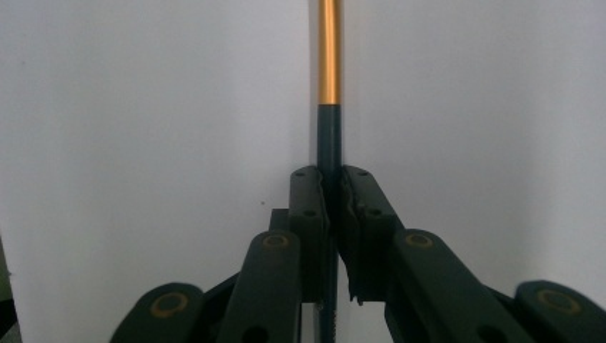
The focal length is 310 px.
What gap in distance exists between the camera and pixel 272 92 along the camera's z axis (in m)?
0.104

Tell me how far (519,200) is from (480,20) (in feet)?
0.210

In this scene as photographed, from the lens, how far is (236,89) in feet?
0.340

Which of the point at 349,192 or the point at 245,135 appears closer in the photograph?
the point at 349,192

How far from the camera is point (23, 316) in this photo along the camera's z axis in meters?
0.118

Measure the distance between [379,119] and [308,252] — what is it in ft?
0.183

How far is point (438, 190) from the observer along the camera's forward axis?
110 mm

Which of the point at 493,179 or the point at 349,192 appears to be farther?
the point at 493,179

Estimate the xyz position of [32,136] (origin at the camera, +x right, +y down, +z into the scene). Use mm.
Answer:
(-93, -12, 106)

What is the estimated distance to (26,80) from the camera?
10.3cm

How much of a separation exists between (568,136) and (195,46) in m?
0.130

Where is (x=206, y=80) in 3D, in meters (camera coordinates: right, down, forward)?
(-0.032, -0.030, 0.103)

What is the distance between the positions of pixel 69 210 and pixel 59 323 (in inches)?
1.82

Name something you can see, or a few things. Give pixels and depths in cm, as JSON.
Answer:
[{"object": "brush", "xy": [326, 107], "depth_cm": 9.8}]

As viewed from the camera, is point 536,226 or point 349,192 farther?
point 536,226

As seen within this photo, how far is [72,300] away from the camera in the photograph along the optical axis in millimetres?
117

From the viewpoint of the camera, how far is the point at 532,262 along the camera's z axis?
0.379 ft

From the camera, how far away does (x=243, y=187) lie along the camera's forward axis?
0.360 feet
